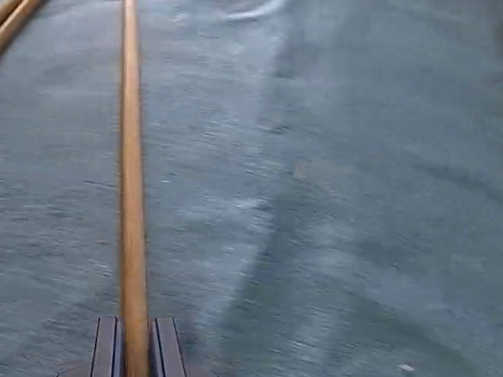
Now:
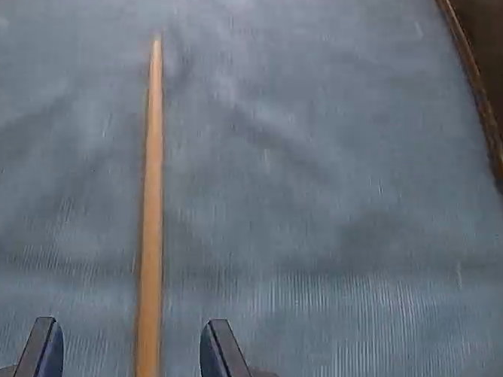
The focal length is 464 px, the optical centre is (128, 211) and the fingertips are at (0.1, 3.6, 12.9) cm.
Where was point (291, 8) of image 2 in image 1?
[373, 98]
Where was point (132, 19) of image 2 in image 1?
[170, 139]
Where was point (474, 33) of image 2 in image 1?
out of view
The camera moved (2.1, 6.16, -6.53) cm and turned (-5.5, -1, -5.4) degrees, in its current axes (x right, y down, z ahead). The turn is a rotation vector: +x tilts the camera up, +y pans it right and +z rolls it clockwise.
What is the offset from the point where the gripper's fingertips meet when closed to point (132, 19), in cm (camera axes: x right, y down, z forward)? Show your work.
Match in image 1: (170, 139)
Lens distortion: too large to triangulate
Depth: about 22.8 cm
Right of the camera: about 0.2 cm
Down from the camera: about -10.0 cm
Offset = (right, down, depth) - fingertips = (0.2, -10.0, 22.8) - (0.1, 3.6, 12.9) = (0.1, -13.6, 9.9) cm
Between the fingers? no
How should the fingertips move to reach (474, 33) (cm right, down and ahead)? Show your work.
Match in image 1: out of view, so can't triangulate
Depth: about 19.1 cm
Right of the camera: about 19.3 cm
Down from the camera: about -10.0 cm
Offset = (right, down, depth) - fingertips = (19.3, -10.0, 19.1) - (0.1, 3.6, 12.9) = (19.2, -13.6, 6.2) cm
Between the fingers? no
